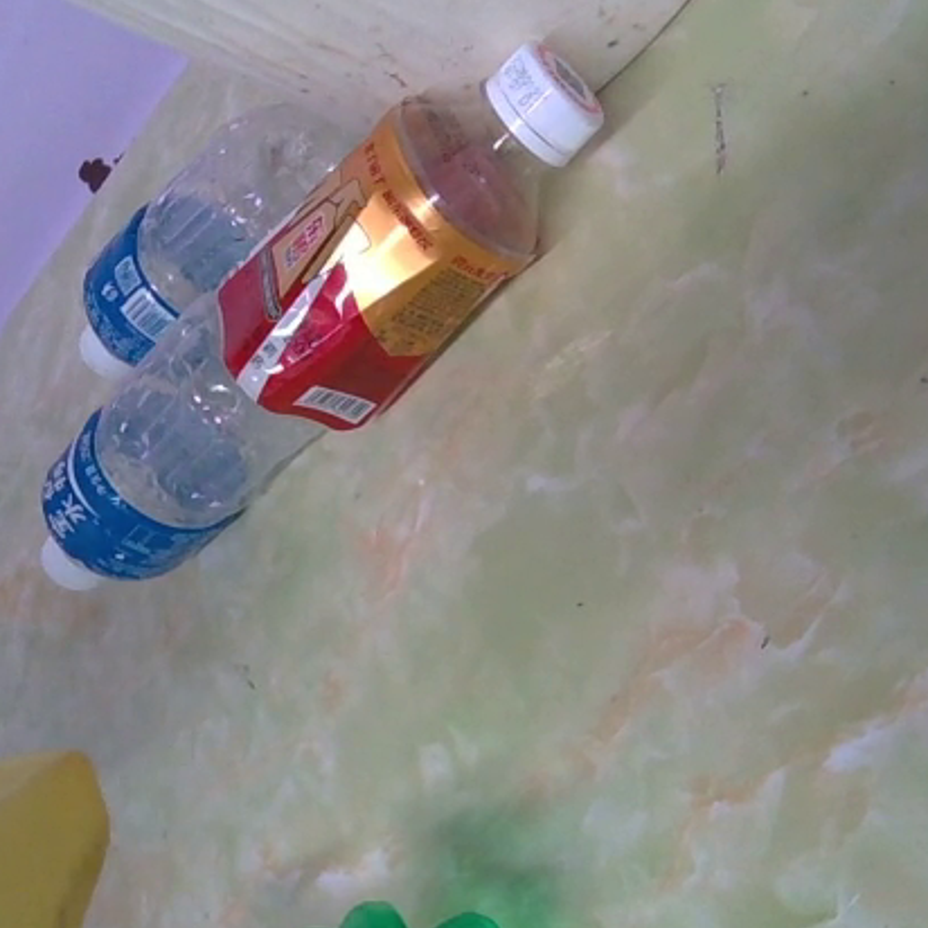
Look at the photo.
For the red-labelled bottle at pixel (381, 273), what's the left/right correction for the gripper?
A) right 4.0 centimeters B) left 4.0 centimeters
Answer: B)
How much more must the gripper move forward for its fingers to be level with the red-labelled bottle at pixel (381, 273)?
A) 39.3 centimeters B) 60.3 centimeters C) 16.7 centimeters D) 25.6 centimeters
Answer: C)
